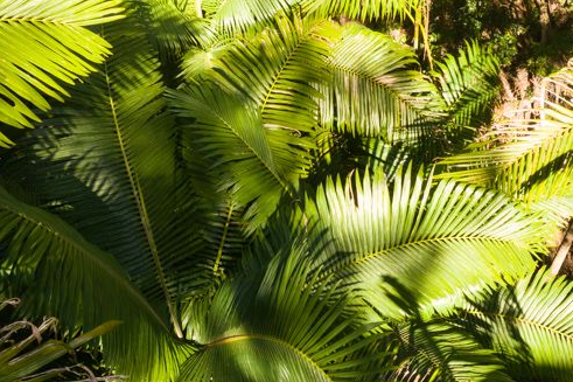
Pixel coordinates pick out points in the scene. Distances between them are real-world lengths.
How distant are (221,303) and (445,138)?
1831 millimetres

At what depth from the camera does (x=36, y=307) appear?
286cm

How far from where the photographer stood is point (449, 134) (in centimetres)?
436

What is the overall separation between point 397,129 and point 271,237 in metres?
1.15

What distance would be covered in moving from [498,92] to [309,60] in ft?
6.08

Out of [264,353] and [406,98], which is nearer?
[264,353]

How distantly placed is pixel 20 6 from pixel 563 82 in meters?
2.48

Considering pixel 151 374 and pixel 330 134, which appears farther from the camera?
pixel 330 134

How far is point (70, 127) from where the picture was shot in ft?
11.6

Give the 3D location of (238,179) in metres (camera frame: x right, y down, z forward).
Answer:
(-0.22, -0.06, 3.50)

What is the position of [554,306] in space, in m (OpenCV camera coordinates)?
(1.48, 0.64, 3.97)

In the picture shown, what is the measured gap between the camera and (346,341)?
2556 millimetres

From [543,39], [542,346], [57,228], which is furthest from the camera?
[543,39]

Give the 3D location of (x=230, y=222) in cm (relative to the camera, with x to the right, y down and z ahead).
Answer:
(-28, 15, 370)

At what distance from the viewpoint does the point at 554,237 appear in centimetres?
485

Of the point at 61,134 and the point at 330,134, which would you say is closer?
the point at 61,134

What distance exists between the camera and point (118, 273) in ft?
9.72

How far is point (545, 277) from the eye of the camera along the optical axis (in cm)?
404

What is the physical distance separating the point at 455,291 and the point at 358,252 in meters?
0.46

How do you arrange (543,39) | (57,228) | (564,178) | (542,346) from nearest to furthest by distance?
1. (57,228)
2. (564,178)
3. (542,346)
4. (543,39)

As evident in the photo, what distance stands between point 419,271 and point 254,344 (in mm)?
872

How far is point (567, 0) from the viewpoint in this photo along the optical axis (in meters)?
6.05

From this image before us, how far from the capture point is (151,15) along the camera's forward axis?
13.7 feet
